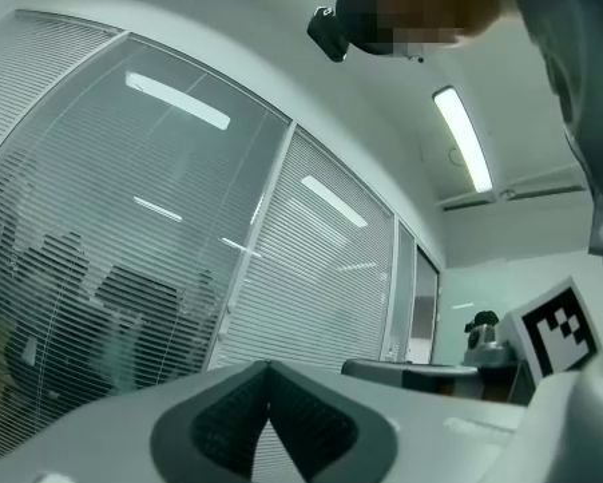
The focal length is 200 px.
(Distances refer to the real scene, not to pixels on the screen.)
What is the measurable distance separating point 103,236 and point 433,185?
12.176 feet

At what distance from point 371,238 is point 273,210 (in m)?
0.78

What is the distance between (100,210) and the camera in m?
0.48

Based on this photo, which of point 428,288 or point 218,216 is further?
point 428,288

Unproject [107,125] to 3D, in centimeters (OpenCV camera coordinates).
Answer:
(-71.7, -48.5, 52.0)

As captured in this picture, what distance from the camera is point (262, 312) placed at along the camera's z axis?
2.543 feet

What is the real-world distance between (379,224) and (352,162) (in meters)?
0.49

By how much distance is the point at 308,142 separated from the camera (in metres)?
1.23

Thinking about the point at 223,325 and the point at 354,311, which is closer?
the point at 223,325

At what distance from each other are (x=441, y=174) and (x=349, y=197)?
2.36 metres

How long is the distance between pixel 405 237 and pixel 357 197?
27.48 inches

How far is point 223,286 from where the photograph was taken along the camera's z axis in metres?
0.71

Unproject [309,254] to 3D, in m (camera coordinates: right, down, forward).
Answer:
(0.041, 0.066, 1.007)

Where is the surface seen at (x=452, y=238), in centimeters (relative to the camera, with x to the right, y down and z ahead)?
(227.8, -8.8, 276.9)

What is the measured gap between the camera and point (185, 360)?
0.55 m

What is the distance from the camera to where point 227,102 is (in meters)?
0.91

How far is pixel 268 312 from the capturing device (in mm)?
791

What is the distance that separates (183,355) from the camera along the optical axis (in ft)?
1.81

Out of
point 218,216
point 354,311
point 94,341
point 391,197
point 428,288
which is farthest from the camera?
point 428,288

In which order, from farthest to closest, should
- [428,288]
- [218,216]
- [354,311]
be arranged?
[428,288]
[354,311]
[218,216]

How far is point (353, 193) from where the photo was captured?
1390mm

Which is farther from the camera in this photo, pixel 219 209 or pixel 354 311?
pixel 354 311

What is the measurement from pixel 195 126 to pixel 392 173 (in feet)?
5.72
